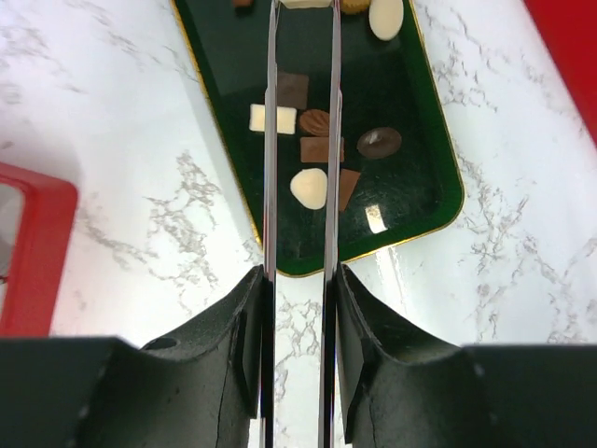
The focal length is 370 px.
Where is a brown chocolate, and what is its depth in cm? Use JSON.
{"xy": [313, 121], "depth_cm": 30.4}
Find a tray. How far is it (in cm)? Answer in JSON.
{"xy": [409, 195], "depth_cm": 33.2}
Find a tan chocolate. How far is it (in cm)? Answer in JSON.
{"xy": [349, 177], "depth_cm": 30.6}
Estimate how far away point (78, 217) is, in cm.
32.3
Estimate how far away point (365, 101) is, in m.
0.32
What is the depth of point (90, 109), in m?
0.31
